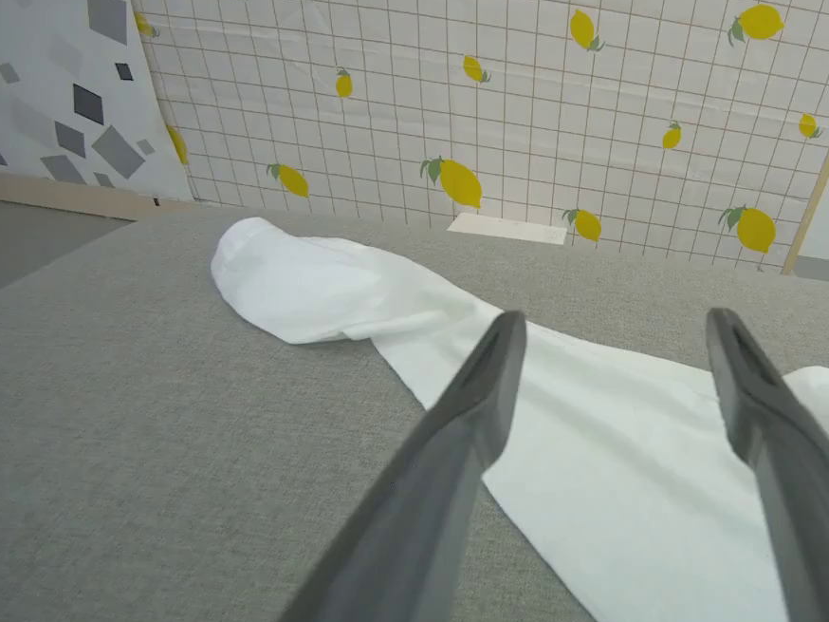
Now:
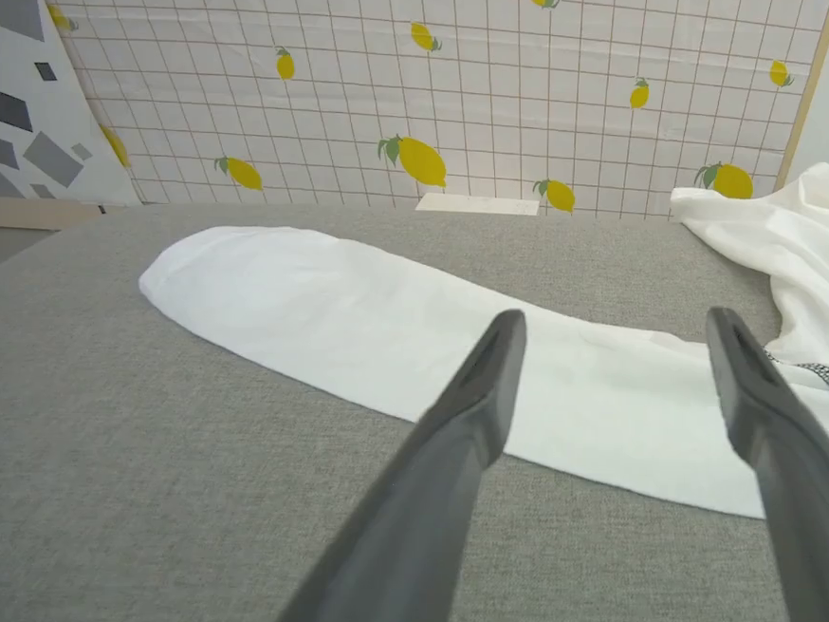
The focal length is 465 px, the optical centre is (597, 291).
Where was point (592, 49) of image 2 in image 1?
[630, 91]
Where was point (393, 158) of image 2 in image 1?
[433, 177]
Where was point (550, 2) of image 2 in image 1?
[595, 46]
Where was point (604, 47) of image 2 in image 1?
[642, 90]
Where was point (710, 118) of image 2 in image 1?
[738, 163]
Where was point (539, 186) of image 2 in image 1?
[568, 215]
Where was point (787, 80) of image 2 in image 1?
[815, 132]
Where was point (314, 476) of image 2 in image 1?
[358, 467]
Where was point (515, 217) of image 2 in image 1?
[547, 246]
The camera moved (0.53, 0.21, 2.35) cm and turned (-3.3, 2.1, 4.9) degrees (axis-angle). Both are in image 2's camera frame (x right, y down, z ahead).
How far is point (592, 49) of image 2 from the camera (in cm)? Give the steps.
Match in image 1: (630, 91)
Lens distortion: small
Without the rotation = (630, 91) rotated by (3.3, -2.1, -4.9) degrees = (595, 57)
Shift in y = 57 − 49 = 8 px, too small to triangulate
Estimated depth ≈ 76.7 cm
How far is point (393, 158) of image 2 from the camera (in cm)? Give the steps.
Match in image 1: (433, 177)
Lens distortion: small
Without the rotation = (433, 177) rotated by (3.3, -2.1, -4.9) degrees = (400, 162)
Shift in x = 400 − 393 = 7 px, too small to triangulate
Estimated depth ≈ 86.6 cm
